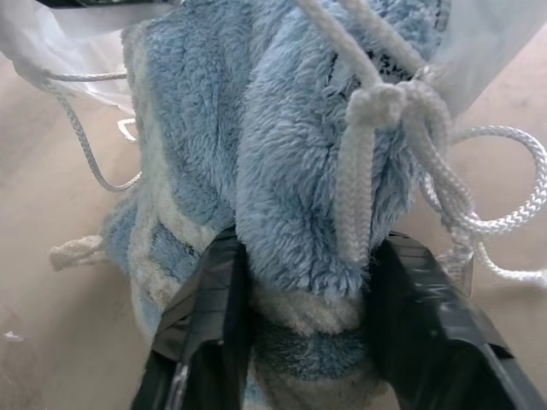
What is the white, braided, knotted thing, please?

A cord

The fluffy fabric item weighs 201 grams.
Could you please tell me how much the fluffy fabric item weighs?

The fluffy fabric item weighs 201 grams.

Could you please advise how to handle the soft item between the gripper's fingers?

Grip it firmly around its bunched middle and lift slowly, keeping the loose cords from snagging.

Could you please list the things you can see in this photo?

Fluffy blue and white cloth, white cord, translucent plastic, black gripper fingers

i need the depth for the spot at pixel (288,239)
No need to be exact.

about 0.06 meters

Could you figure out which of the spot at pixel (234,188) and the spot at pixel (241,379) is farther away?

the spot at pixel (234,188)

